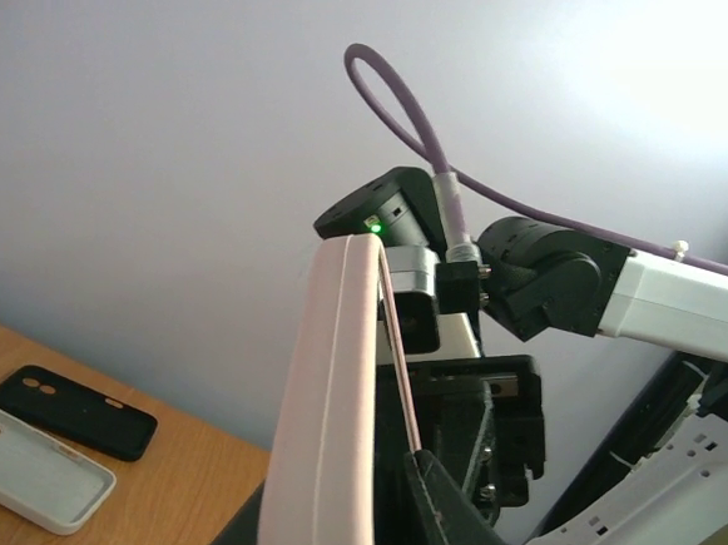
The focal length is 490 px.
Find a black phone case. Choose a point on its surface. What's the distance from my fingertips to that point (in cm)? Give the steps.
Where the fingertips would meet: pixel (357, 481), depth ≈ 9.5 cm
Black phone case: pixel (55, 404), depth ≈ 49.5 cm
Forward = object depth − fingertip depth = 49.5 − 9.5 = 40.0 cm
Right of the fingertips ≈ -30.1 cm
Down from the fingertips ≈ 6.9 cm
Straight-line distance = √(forward² + right² + down²) = √(40.0² + (-30.1)² + 6.9²) = 50.5 cm
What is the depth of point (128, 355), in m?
0.643
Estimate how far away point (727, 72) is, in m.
0.604
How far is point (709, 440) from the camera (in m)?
0.374
